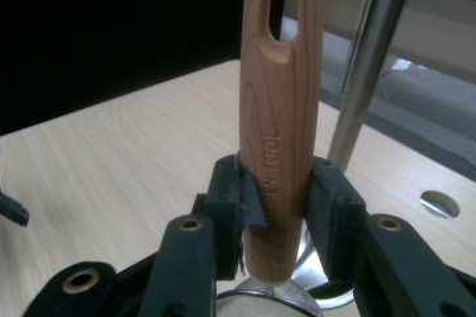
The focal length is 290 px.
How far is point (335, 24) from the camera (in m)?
1.841
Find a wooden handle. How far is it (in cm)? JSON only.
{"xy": [279, 65], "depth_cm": 7.8}
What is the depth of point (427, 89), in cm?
212.9
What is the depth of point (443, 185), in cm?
43.4
